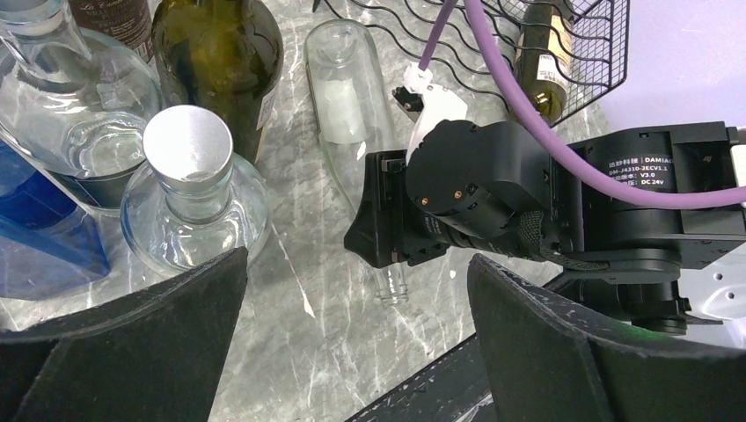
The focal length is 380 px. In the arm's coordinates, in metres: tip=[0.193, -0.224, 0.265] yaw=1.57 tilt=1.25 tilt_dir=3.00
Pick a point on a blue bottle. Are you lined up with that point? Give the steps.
Blue bottle: at (53, 257)
Going straight down, the gripper lands at: (264, 308)
Error right in the image: about -0.142 m
Error up in the image: about 0.015 m
Image right, in the arm's axes = (cos(yaw), sin(yaw)) = (cos(1.57), sin(1.57)) = (0.001, 1.000)
Image up, in the arm's axes = (-sin(yaw), cos(yaw)) = (-1.000, 0.001)
Move = error right * image right + error up * image up = -0.142 * (0.001, 1.000) + 0.015 * (-1.000, 0.001) = (-0.015, -0.142) m
New position = tip + move = (0.193, -0.224) + (-0.015, -0.142) = (0.178, -0.366) m
Length of the move = sqrt((-0.015)^2 + (-0.142)^2) = 0.143 m
Lined up (within 0.02 m)? 0.143 >= 0.02, so no
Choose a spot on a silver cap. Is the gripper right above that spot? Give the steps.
Silver cap: at (187, 140)
Going straight down, the gripper lands at: (264, 308)
Error right in the image: about -0.068 m
Error up in the image: about 0.043 m
Image right, in the arm's axes = (cos(yaw), sin(yaw)) = (cos(1.57), sin(1.57)) = (0.001, 1.000)
Image up, in the arm's axes = (-sin(yaw), cos(yaw)) = (-1.000, 0.001)
Move = error right * image right + error up * image up = -0.068 * (0.001, 1.000) + 0.043 * (-1.000, 0.001) = (-0.043, -0.068) m
New position = tip + move = (0.193, -0.224) + (-0.043, -0.068) = (0.150, -0.292) m
Length of the move = sqrt((-0.043)^2 + (-0.068)^2) = 0.080 m
Lined up (within 0.02 m)? 0.080 >= 0.02, so no
